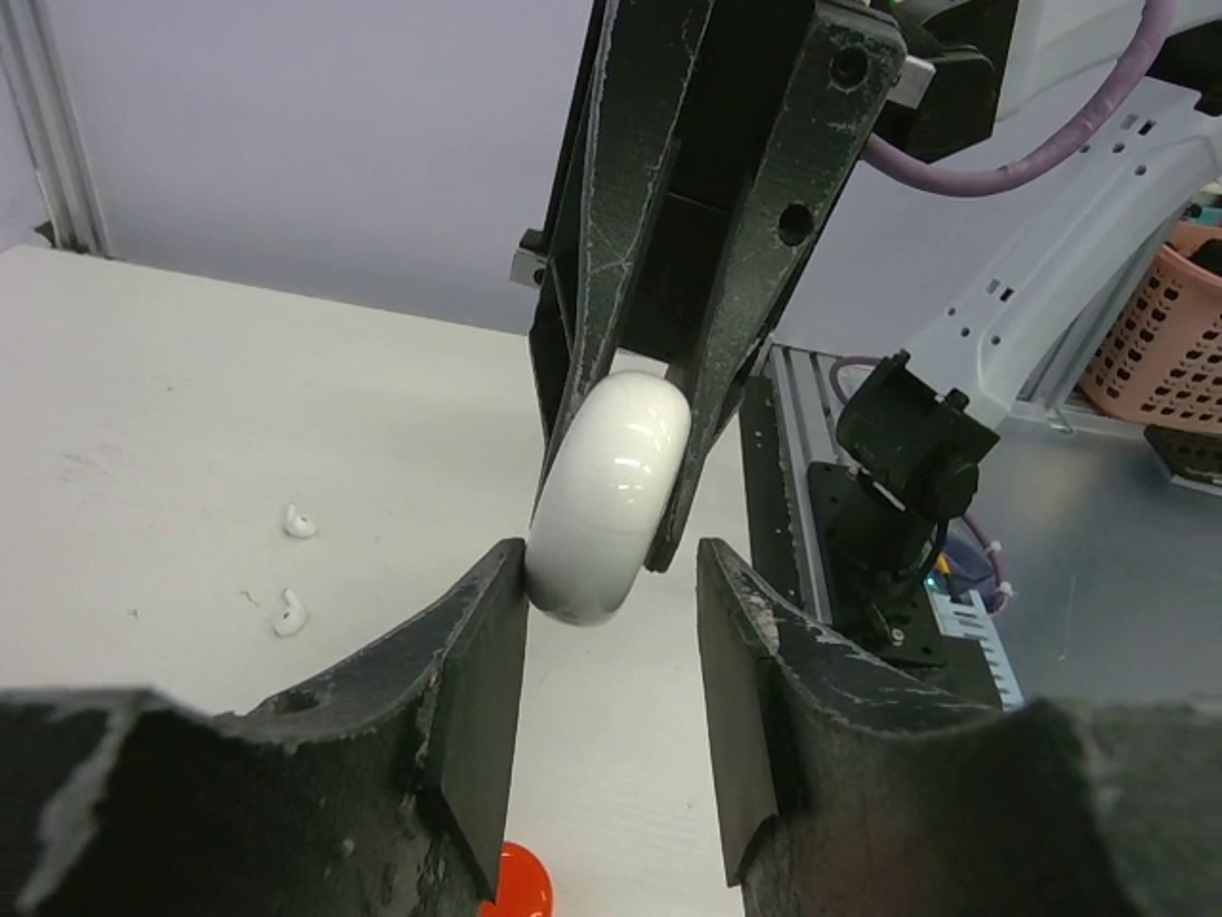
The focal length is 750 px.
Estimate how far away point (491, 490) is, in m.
0.542
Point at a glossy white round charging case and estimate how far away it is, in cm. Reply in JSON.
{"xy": [613, 476], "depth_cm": 12.0}
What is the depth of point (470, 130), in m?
0.684
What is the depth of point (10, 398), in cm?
53.1
